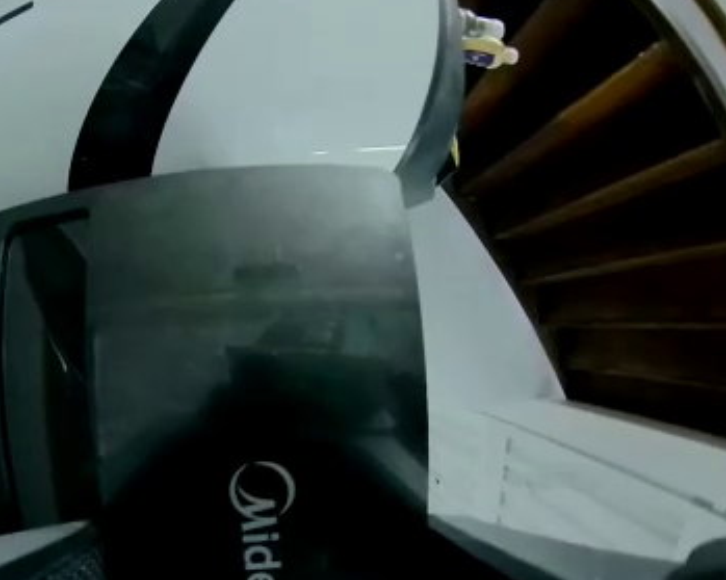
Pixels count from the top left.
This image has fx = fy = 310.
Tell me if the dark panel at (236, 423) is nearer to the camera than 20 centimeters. Yes.
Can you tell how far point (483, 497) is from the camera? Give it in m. 2.577 meters.
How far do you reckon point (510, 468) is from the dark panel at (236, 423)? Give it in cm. 302.2 centimeters.
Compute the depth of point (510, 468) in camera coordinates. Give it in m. 2.394 meters.
